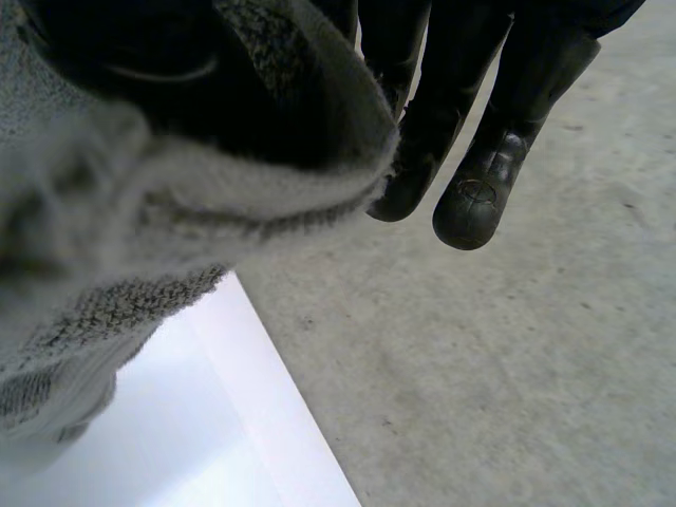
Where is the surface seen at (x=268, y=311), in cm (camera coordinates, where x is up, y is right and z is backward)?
(-10.6, -11.3, -72.2)

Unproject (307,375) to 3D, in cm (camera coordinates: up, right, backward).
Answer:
(-20.9, -4.4, -69.5)

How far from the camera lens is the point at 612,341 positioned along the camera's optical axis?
1.818ft

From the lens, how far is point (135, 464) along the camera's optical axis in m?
0.395

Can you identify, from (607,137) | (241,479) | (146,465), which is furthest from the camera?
(607,137)

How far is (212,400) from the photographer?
513 mm

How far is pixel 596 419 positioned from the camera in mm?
557

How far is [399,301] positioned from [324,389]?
0.193 meters

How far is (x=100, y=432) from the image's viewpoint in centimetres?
38.2

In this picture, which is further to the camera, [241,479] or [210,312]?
[210,312]

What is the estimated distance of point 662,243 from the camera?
0.540 m

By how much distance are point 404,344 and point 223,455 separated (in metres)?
0.302

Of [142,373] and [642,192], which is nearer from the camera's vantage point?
[142,373]

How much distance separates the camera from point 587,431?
560 mm

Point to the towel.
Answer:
[128,211]

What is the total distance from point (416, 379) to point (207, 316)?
1.075 feet

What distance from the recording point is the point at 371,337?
2.173ft

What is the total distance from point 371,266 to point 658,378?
41.0 centimetres
